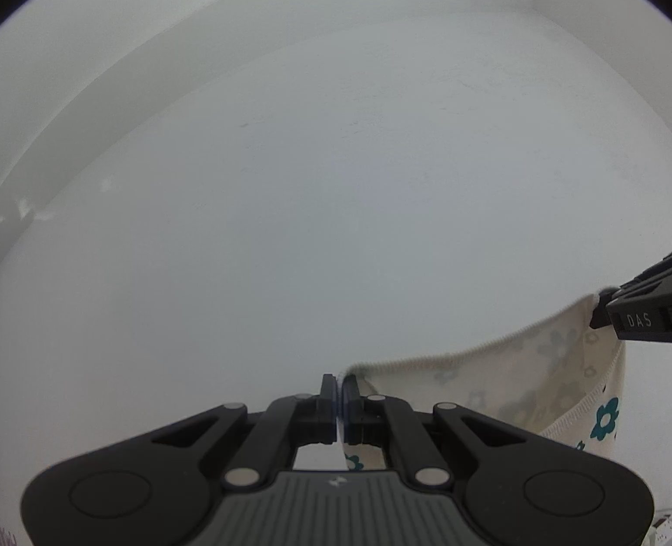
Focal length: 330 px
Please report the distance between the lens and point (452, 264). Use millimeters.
Estimated at 575 mm.
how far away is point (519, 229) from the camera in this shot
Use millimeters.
Approximately 569 mm.
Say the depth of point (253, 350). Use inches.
It's 23.7 in away.
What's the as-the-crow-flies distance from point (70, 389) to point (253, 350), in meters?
I'd say 0.668 m.
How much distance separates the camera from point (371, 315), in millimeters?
Roughly 577 mm from the viewpoint.
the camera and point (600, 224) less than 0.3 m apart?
Nope.
